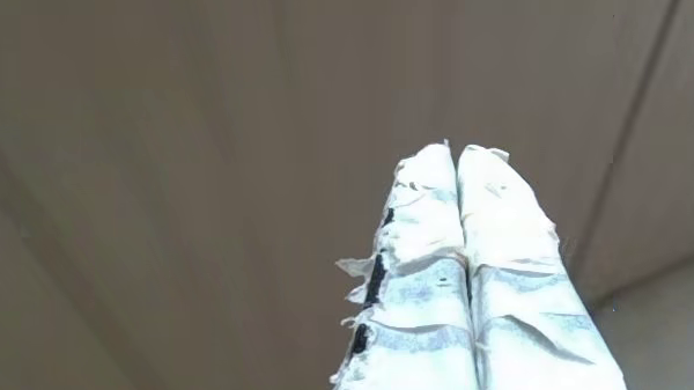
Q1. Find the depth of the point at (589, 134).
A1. ~0.584 metres

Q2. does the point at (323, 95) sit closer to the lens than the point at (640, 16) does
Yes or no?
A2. Yes

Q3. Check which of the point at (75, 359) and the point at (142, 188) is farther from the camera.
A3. The point at (75, 359)

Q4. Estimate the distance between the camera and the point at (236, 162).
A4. ~0.434 metres

